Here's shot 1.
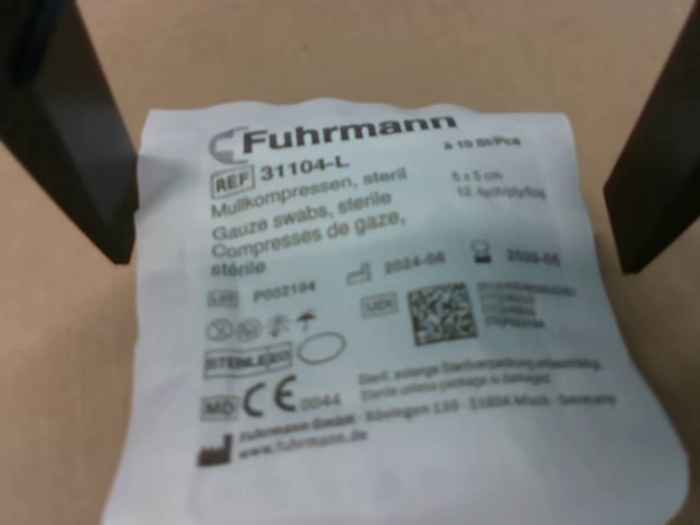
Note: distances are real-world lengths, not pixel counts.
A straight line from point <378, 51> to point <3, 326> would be 97 mm long.
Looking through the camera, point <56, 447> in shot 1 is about 116 mm away.
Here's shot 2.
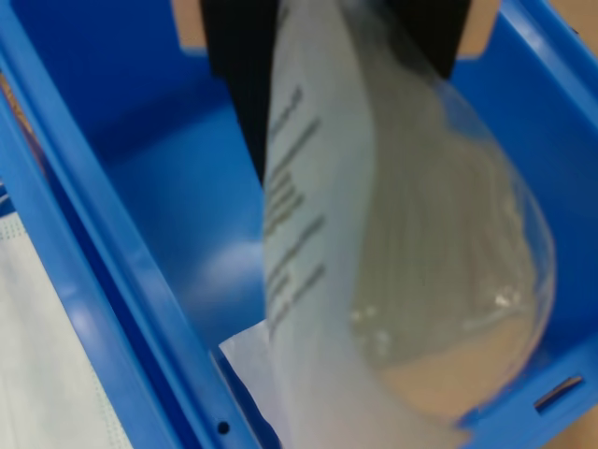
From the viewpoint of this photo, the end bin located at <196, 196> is 278 mm away.
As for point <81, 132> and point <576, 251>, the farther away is point <576, 251>.
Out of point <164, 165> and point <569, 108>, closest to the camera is point <569, 108>.
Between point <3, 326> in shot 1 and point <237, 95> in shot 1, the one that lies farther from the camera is point <237, 95> in shot 1.
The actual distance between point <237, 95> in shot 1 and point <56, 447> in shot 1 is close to 82 mm.
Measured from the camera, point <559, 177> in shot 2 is 195 mm away.
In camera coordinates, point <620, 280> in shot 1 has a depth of 122 mm.
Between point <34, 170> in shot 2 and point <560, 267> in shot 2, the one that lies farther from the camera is point <560, 267> in shot 2.
